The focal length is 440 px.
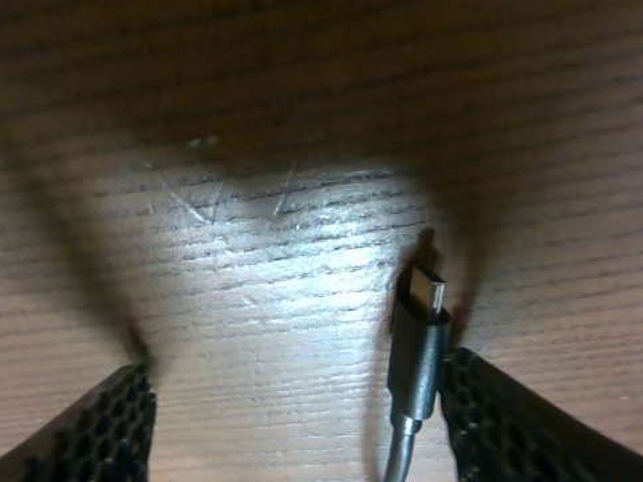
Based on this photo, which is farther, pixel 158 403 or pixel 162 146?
pixel 158 403

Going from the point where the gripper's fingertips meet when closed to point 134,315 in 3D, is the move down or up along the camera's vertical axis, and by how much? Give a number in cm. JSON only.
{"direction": "up", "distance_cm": 1.9}

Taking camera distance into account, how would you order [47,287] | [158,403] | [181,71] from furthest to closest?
[158,403], [47,287], [181,71]

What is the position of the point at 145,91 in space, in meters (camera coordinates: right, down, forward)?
(-0.024, -0.021, 0.058)

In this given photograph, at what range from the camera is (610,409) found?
0.386 feet

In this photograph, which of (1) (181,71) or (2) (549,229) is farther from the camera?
(2) (549,229)

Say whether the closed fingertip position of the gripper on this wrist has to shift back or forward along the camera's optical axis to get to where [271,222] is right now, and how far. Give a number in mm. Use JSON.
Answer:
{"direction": "back", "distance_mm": 21}

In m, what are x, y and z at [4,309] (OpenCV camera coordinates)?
(-0.063, 0.014, 0.081)

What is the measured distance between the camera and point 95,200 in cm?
6.7

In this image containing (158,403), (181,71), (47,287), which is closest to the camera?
(181,71)

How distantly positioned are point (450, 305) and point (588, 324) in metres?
0.031

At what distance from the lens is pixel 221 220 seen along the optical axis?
0.072m

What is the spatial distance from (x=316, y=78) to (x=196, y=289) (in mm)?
45

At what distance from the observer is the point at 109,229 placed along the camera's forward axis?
7.1 centimetres

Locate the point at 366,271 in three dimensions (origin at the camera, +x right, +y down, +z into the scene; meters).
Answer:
(0.008, 0.006, 0.082)

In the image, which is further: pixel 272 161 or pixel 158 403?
pixel 158 403

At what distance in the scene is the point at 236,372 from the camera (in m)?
0.098

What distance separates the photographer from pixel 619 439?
12.9 cm

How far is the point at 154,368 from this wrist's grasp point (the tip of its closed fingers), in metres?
0.029

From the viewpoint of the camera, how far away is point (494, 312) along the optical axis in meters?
0.091

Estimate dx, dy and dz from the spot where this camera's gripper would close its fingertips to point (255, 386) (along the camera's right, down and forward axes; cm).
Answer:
(-0.7, 0.0, 0.7)

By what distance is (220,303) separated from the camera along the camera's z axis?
84 mm

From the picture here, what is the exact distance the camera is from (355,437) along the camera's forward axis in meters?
0.119

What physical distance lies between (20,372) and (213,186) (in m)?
0.069

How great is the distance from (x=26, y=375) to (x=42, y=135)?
6.3 centimetres
